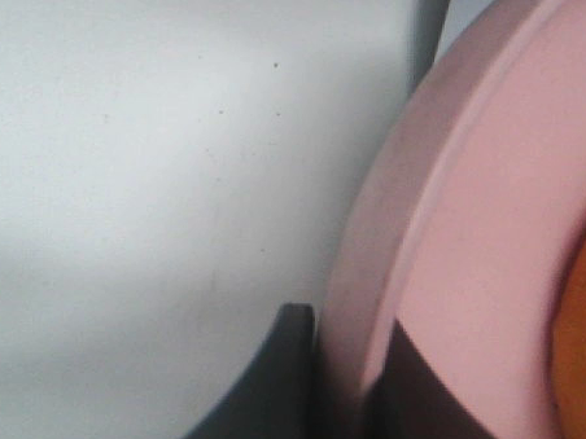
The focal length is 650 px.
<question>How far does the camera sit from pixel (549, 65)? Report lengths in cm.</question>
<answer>approximately 13.4 centimetres</answer>
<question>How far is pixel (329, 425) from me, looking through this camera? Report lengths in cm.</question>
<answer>approximately 9.4 centimetres</answer>
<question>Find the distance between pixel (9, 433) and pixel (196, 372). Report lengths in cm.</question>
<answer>approximately 4.9 centimetres</answer>
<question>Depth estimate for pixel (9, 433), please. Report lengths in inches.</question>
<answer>approximately 6.4 inches</answer>
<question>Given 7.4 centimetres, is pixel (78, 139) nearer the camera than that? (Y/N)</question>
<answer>N</answer>
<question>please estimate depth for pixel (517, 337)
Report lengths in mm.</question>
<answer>approximately 150 millimetres</answer>
